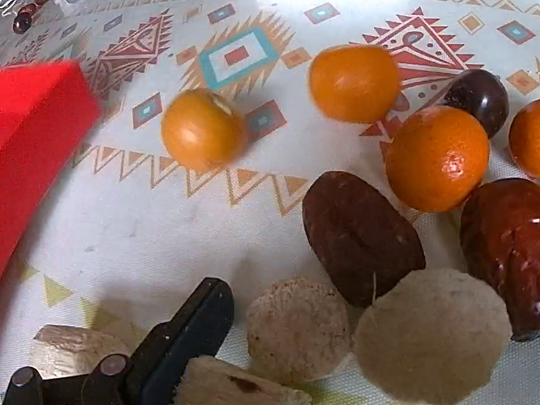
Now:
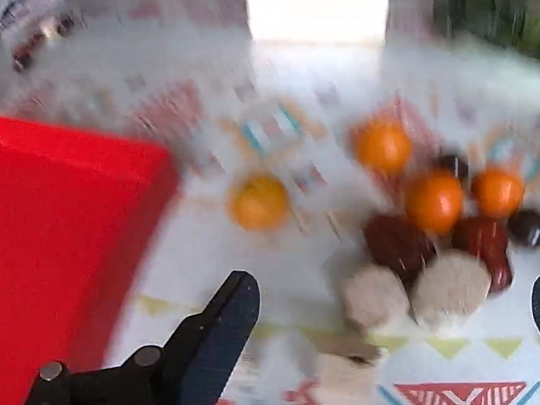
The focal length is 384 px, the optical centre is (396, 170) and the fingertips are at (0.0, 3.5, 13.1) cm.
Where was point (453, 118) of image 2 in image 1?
[496, 37]
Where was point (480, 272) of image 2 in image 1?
[492, 305]
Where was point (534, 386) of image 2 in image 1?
out of view
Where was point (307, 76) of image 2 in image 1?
out of view
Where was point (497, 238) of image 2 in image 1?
out of view
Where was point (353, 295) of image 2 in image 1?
[257, 325]
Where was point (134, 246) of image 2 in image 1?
[9, 200]
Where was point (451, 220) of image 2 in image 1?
[463, 187]
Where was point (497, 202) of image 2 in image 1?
out of view
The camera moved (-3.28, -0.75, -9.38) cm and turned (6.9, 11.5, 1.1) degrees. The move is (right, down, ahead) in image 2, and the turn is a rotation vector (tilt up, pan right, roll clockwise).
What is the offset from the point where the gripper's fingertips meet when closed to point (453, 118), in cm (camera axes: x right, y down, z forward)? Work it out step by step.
Same point in image 1: (496, 37)
Lens distortion: too large to triangulate
Depth by eye ≈ 30.3 cm
Right of the camera = (x − centre x) × depth ÷ focal length = (453 − 396) × 30.3 ÷ 384 = 4.5 cm
Down from the camera = (y − centre y) × depth ÷ focal length = (118 − 170) × 30.3 ÷ 384 = -4.1 cm
From the fingertips = (right, down, depth) − fingertips = (4.5, -4.1, 30.3) − (0.0, 3.5, 13.1) = (4.5, -7.6, 17.2) cm
Between the fingers? no
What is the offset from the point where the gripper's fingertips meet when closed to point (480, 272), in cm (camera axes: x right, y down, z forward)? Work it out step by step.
Same point in image 1: (492, 305)
Lens distortion: noticeable, but triangulation still works here
With the camera's turn undone = (492, 305) rotated by (-6.9, -11.5, -1.1) degrees = (419, 353)
Shift in y = 353 − 272 = 81 px
Pixels from centre = 353 − 170 = 183 px
Depth = (focal length × move down − pixels from centre × move ahead) ÷ shift = (384 × (-0.75) − 183 × (-9.38)) ÷ 81 = (-288 − (-1716.54)) ÷ 81 = 1428.54 ÷ 81 = 17.6 cm
Right of the camera ≈ 4.0 cm
Down from the camera ≈ 4.9 cm
From the fingertips = (right, down, depth) − fingertips = (4.0, 4.9, 17.6) − (0.0, 3.5, 13.1) = (4.0, 1.4, 4.5) cm
Between the fingers? no
